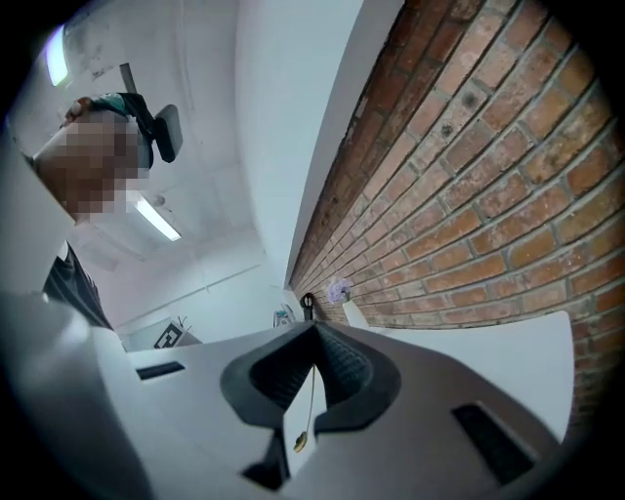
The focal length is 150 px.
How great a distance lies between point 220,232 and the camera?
3.105 metres

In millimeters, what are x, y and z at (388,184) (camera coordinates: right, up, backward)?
(225, 200, -399)

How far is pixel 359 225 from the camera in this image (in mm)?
584

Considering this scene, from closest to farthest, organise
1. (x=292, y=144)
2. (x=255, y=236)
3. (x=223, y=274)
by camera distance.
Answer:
(x=292, y=144) < (x=223, y=274) < (x=255, y=236)

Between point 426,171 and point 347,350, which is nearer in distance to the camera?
point 347,350

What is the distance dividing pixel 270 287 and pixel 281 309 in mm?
506

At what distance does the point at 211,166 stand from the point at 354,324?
258.0 centimetres

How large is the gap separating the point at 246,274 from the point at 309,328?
128.85 inches

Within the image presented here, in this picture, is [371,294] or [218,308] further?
[218,308]

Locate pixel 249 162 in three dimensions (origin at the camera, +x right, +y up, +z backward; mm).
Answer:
(-683, 929, -1365)

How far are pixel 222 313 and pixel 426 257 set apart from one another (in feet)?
10.752

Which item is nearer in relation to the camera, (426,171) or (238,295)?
(426,171)

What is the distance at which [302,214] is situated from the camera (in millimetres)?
759

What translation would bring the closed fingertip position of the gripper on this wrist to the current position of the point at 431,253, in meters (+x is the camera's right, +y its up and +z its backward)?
(0.336, 0.043, -0.244)

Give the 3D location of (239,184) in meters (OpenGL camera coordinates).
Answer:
(-1.298, 1.156, -2.307)

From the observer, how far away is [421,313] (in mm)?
434

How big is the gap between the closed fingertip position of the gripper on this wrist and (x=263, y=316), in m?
3.061

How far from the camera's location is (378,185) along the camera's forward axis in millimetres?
431

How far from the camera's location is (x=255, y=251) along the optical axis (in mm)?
3280

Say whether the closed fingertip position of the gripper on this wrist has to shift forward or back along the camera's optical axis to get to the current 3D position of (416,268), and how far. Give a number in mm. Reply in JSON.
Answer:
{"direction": "forward", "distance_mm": 303}

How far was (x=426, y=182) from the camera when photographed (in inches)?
11.71

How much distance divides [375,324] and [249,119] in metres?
1.649

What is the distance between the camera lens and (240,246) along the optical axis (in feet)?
10.617

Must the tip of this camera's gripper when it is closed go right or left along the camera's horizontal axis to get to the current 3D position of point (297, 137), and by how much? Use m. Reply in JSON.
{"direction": "left", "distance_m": 0.053}

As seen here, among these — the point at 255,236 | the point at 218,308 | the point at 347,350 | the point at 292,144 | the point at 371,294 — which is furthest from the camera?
the point at 255,236

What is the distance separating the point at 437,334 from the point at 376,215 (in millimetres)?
461

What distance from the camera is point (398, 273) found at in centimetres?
48.2
